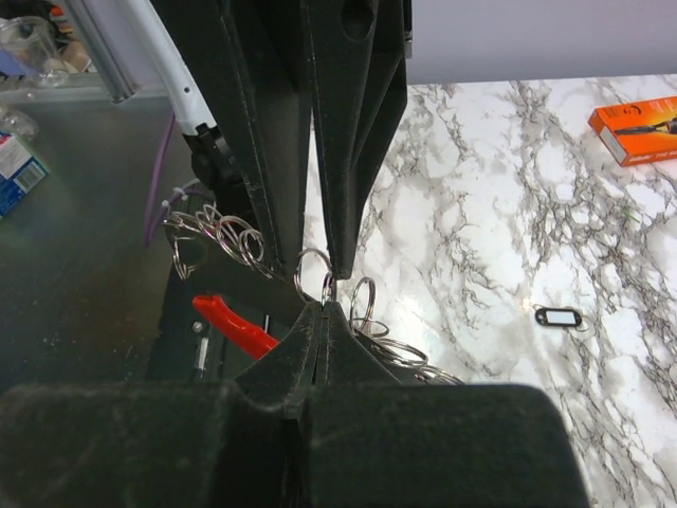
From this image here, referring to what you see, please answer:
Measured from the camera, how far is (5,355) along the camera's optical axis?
0.468m

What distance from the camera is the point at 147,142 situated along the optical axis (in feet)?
2.148

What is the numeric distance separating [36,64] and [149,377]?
2.289 ft

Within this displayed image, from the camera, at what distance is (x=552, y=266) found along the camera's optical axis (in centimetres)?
49.5

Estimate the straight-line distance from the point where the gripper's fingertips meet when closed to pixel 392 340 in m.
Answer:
0.322

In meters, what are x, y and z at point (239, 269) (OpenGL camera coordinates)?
(-0.126, -0.016, -0.514)

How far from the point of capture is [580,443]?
0.389m

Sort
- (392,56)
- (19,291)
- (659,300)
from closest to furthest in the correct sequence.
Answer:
1. (392,56)
2. (659,300)
3. (19,291)

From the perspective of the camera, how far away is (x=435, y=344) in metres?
0.451

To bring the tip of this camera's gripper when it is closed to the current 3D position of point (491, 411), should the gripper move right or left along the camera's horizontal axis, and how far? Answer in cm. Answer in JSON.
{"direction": "right", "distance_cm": 1.8}

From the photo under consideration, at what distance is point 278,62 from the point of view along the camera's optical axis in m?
0.139

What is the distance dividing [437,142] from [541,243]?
216 millimetres

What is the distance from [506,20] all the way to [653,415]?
1.914ft

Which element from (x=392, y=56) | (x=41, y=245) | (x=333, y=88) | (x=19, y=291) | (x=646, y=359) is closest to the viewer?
(x=333, y=88)

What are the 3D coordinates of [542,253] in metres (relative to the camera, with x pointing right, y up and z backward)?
(0.246, 0.003, -0.506)

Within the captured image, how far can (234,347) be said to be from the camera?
1.512ft

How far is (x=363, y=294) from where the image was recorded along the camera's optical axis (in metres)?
0.489

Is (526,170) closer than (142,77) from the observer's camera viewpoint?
Yes

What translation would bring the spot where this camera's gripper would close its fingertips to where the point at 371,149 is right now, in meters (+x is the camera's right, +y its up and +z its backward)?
(0.018, 0.060, -0.007)

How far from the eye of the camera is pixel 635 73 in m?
0.725

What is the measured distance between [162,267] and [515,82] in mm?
626

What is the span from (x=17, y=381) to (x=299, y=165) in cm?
48.0

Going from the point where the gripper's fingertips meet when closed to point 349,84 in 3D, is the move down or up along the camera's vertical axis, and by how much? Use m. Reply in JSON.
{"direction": "up", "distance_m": 0.066}

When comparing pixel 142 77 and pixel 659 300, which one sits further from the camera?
pixel 142 77

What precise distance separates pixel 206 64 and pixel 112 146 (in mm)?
645

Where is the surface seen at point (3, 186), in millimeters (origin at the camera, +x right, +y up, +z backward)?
(-469, 96, -570)

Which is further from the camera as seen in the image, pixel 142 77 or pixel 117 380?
pixel 142 77
